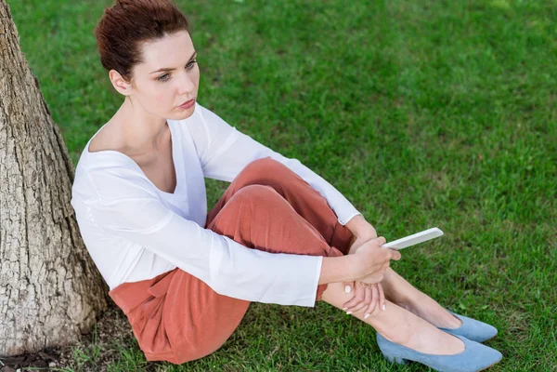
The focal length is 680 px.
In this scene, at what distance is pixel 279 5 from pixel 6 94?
337cm

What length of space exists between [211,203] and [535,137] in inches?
79.9

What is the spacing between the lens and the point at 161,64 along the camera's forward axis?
7.90ft

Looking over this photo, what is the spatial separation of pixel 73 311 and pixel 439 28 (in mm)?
3566

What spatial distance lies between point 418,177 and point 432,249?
591mm

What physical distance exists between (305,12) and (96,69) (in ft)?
5.67

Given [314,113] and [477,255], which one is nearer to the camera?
[477,255]

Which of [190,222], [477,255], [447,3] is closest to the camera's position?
[190,222]

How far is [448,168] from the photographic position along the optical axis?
13.3 ft

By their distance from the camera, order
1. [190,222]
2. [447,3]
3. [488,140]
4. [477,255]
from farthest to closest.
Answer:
[447,3] → [488,140] → [477,255] → [190,222]

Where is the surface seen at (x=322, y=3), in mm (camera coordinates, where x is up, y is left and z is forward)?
(1511, -365, 5629)

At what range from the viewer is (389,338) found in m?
2.78

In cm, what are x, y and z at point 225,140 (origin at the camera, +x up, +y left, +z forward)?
(20, 24, 301)

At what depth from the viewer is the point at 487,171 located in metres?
3.96

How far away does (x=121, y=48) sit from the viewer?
2398 mm

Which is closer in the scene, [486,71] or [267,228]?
[267,228]

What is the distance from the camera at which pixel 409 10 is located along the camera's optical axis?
216 inches

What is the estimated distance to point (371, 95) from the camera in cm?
467

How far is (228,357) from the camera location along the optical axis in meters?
2.99

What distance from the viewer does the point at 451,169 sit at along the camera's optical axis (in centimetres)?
404

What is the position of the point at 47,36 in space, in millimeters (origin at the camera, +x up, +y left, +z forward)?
(1172, 1814, 5344)

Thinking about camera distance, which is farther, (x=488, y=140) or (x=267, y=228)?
(x=488, y=140)

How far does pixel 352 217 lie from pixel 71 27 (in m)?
3.52
